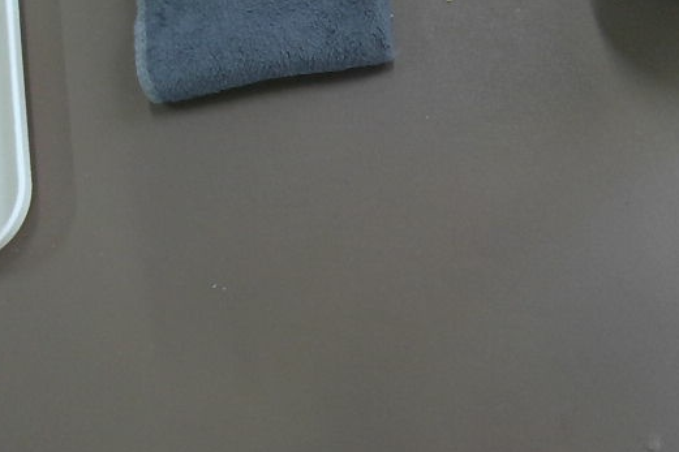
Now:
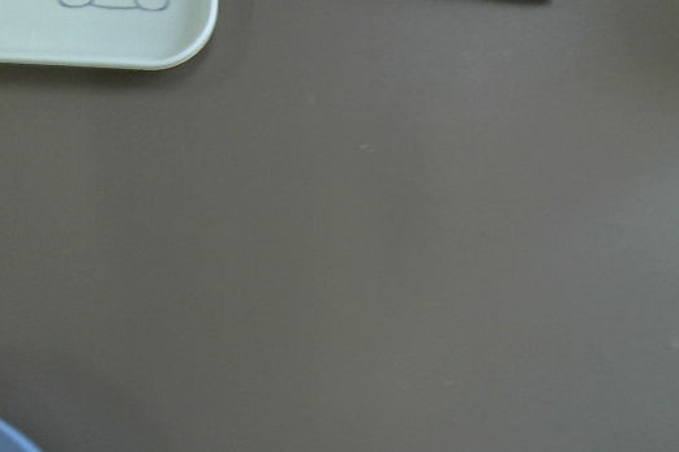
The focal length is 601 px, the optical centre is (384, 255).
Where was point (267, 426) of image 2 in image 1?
out of view
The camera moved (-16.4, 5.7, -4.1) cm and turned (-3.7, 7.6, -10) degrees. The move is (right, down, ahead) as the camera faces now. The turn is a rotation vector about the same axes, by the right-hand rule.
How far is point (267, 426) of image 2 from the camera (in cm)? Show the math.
Match in image 1: out of view, so can't triangulate
Depth: about 30.2 cm
